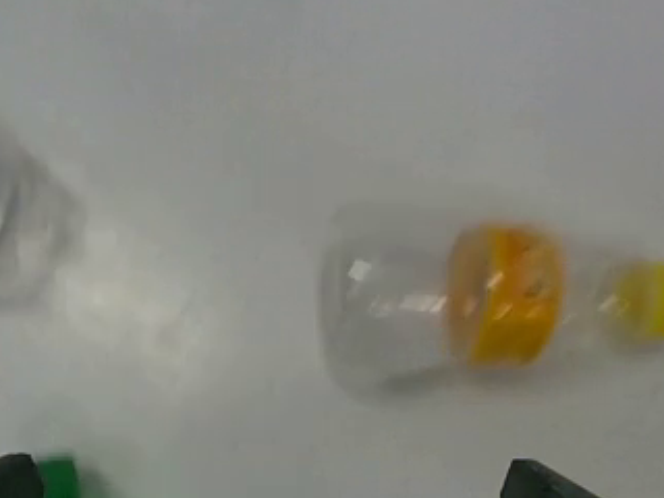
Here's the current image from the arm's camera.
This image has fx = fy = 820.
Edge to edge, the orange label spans 1.8 in.
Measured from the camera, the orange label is 12.2 in away.
